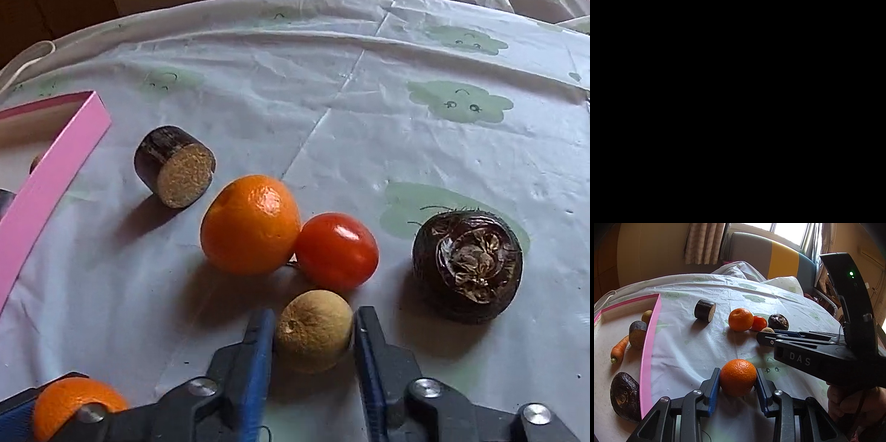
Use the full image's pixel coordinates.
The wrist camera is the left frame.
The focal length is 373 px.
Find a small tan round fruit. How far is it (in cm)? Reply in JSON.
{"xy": [312, 329], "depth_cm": 10.9}
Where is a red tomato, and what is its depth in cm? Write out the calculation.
Position in the image: (337, 251)
Edges: (309, 220), (363, 283)
Span in the image = √((363 − 309)² + (283 − 220)²) = 83 px
True span ≈ 3.0 cm
Distance = focal length × true span ÷ span in the image = 373 × 3.0 ÷ 83 = 13.5 cm
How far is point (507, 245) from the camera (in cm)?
11.9
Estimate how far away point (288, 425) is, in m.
0.110
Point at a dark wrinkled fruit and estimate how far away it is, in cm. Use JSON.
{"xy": [466, 266], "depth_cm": 11.6}
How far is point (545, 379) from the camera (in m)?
0.105
